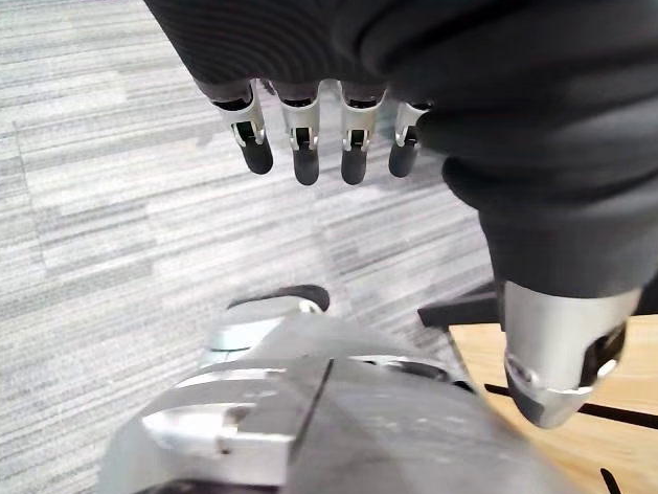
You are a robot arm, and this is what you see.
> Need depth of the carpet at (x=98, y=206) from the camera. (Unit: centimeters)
Somewhere near 59.4cm.
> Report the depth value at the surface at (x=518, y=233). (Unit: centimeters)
It's 7.0cm away.
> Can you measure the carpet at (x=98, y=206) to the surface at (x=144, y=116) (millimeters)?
It's about 202mm.
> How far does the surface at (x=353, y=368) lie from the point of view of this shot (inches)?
Roughly 6.6in from the viewpoint.
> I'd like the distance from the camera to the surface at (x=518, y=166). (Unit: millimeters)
The depth is 62mm.
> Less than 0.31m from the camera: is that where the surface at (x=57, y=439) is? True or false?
False.
